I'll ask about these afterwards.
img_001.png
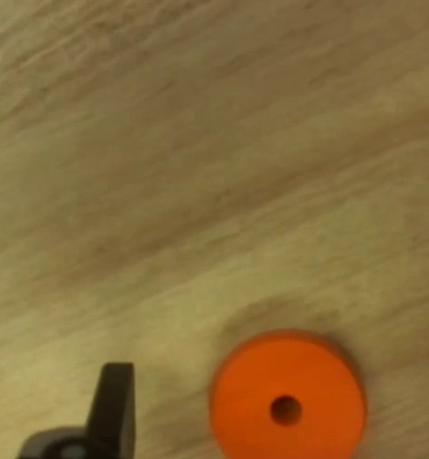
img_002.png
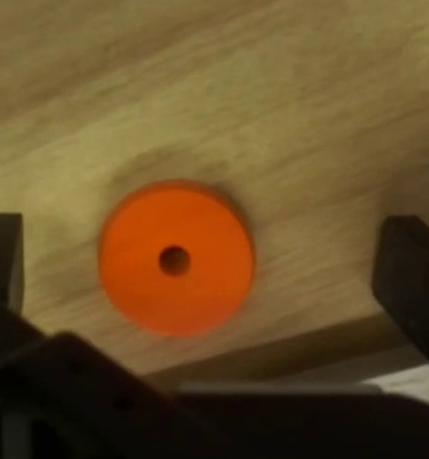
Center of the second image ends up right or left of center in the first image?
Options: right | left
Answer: right
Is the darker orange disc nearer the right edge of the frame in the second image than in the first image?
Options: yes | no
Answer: no
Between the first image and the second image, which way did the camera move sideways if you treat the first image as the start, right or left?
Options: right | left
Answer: right
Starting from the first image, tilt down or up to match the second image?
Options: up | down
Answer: down
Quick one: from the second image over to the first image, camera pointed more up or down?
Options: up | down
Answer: up
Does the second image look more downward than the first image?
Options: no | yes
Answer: yes
